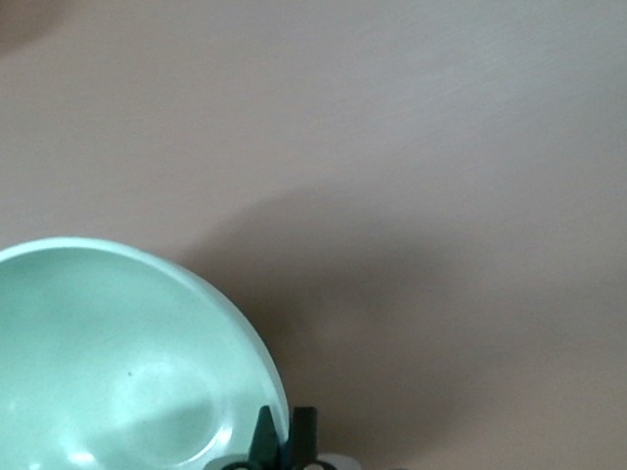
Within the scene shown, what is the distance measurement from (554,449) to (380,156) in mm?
153

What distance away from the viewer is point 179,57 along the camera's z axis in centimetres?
21.3

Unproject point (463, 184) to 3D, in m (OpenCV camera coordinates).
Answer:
(0.063, -0.021, 0.205)

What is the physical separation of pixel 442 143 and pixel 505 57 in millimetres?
42

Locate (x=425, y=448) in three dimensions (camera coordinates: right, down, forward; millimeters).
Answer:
(52, 98, 218)

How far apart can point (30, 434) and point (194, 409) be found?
5.7 cm

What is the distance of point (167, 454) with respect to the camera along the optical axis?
18.9 cm

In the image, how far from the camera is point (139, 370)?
0.18 metres

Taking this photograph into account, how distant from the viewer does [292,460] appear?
0.405 ft

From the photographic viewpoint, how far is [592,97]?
0.641 feet

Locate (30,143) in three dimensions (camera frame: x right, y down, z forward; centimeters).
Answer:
(-13.0, -4.2, 22.6)

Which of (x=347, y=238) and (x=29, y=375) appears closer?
(x=29, y=375)

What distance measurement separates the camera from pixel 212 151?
21.6 cm

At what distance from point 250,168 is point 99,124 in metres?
0.07

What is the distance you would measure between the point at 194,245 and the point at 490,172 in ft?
0.44

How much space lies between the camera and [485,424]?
0.21 metres

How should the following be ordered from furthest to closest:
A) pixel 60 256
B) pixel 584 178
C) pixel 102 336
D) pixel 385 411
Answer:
pixel 385 411, pixel 584 178, pixel 102 336, pixel 60 256

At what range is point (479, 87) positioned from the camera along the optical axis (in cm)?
20.0

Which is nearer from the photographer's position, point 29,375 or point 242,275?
point 29,375

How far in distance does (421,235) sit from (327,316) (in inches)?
2.18

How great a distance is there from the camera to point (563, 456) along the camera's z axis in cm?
21.1

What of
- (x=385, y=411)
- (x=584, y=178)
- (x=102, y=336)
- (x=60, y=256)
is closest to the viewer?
(x=60, y=256)

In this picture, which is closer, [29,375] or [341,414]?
[29,375]
